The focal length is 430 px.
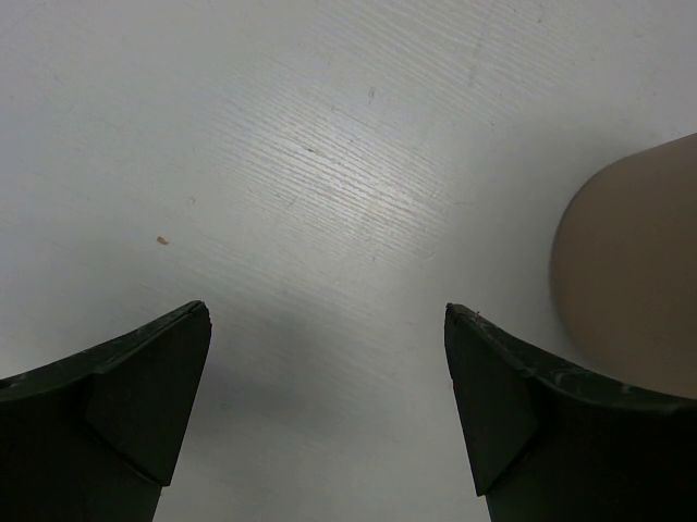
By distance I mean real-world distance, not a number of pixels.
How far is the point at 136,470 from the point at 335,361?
6.78 inches

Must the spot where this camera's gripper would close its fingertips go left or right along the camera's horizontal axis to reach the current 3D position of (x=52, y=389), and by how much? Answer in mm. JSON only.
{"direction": "left", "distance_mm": 43}

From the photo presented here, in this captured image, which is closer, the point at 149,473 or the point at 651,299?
the point at 149,473

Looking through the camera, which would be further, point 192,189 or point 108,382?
point 192,189

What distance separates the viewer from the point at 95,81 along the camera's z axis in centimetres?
23.7

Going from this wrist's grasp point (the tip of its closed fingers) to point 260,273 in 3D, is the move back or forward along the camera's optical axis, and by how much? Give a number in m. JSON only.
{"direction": "forward", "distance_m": 0.106}

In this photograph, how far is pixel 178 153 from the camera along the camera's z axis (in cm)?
24.5

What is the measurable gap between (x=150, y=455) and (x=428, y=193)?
0.210m

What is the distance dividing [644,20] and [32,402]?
371 mm

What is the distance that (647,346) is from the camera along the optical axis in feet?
0.652

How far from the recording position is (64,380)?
0.079 metres

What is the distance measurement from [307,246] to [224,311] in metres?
0.063

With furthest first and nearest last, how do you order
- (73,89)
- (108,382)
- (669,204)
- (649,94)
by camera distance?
1. (649,94)
2. (73,89)
3. (669,204)
4. (108,382)

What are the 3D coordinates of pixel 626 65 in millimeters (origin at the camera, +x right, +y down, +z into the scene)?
(188, -131, 277)

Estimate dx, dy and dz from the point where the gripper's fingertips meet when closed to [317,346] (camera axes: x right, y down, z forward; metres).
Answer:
(-0.009, 0.033, 0.112)

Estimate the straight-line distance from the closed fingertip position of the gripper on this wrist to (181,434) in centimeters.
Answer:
5.8

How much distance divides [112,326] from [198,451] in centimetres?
9.1

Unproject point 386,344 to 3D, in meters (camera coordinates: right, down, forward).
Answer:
(0.029, 0.049, 0.267)

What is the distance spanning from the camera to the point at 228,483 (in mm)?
260

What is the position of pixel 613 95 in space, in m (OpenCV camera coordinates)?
(0.179, -0.111, 0.277)

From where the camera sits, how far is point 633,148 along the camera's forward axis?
0.281 meters

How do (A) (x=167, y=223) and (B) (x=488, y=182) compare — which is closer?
(A) (x=167, y=223)

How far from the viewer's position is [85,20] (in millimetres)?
235

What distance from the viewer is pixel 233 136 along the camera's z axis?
248 millimetres

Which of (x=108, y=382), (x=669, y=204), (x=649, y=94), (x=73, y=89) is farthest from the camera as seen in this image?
(x=649, y=94)

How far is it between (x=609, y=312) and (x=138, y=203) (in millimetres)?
264

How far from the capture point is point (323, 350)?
26.3 centimetres
